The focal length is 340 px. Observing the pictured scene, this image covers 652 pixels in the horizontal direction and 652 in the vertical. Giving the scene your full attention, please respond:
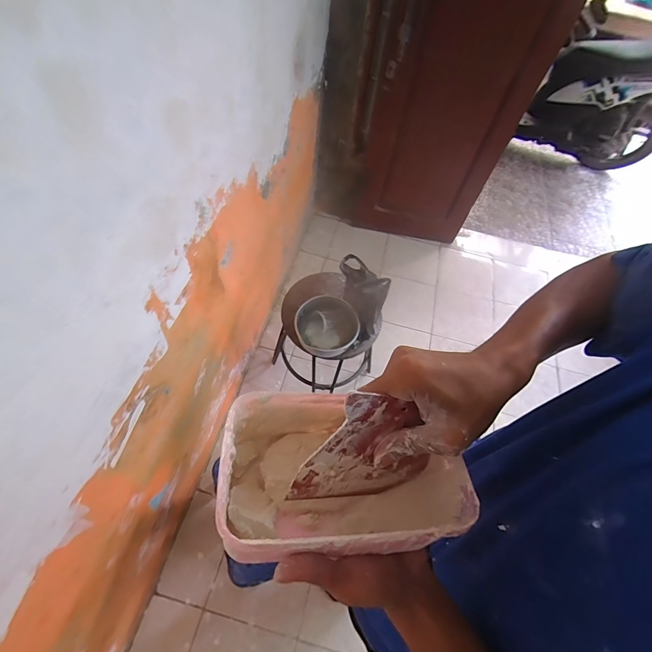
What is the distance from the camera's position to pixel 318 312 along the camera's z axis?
1008 mm

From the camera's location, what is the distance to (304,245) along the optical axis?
177.3 centimetres

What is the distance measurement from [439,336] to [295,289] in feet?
2.876

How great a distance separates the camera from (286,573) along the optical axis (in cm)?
22.8

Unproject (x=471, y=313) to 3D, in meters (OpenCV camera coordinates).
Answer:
(0.772, -0.066, 1.788)

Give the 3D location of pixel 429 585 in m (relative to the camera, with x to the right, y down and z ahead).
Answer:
(0.087, 0.219, 0.283)

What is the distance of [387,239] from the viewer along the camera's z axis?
6.358ft

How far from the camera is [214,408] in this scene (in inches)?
46.64

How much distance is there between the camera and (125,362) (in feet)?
1.895

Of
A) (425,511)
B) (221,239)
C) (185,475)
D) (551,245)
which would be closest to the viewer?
(425,511)

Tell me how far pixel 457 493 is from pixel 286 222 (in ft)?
4.338

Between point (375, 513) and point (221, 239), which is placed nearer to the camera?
point (375, 513)

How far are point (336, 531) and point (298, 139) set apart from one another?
4.164 ft

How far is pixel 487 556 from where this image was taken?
0.283 meters

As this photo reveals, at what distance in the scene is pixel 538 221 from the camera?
234.2cm

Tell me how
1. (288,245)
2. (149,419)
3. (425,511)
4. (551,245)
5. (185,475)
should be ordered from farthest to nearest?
1. (551,245)
2. (288,245)
3. (185,475)
4. (149,419)
5. (425,511)

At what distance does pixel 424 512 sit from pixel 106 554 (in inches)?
30.11

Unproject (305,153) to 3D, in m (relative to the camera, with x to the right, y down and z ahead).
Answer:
(-0.082, -0.701, 1.371)

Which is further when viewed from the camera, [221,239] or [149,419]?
[221,239]

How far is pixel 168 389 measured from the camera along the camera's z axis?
763 millimetres

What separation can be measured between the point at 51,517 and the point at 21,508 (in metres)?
0.079

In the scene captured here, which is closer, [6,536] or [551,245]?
[6,536]

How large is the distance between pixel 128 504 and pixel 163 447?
0.141 m
